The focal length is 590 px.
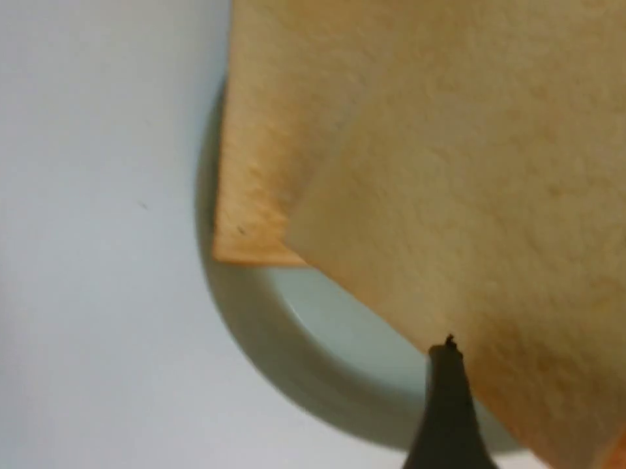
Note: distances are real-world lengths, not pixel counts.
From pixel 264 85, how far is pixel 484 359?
0.437ft

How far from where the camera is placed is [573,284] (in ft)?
0.39

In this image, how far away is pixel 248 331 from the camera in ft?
0.75

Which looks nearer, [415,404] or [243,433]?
[415,404]

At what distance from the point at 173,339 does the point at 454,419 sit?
198 mm

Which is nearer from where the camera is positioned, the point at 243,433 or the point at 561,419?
the point at 561,419

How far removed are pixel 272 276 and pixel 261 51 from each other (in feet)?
0.28

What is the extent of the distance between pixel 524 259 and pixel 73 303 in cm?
23.0

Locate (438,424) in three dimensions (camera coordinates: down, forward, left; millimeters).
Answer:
(28, 84, -18)

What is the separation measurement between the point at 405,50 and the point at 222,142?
8.5 cm

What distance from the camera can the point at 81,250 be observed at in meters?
0.29

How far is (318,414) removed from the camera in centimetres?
20.9

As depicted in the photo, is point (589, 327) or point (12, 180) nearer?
point (589, 327)

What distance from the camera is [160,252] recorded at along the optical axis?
271 mm

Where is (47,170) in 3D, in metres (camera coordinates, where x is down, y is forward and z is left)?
(-0.032, 0.309, 0.134)

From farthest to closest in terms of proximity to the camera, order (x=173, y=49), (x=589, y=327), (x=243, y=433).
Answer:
(x=173, y=49) → (x=243, y=433) → (x=589, y=327)

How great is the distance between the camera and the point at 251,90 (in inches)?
8.76

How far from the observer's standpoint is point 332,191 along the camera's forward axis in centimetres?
19.1

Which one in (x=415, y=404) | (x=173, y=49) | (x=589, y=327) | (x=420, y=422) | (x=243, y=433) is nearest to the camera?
(x=420, y=422)

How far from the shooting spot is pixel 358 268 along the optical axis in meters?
0.18

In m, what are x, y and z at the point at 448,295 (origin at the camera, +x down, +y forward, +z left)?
(0.015, 0.146, -0.034)

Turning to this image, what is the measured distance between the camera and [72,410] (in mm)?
285

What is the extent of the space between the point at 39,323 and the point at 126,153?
95 millimetres
